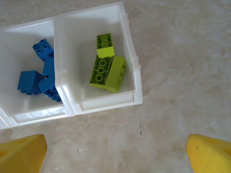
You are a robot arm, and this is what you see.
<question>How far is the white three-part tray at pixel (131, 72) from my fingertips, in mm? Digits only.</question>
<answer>155</answer>
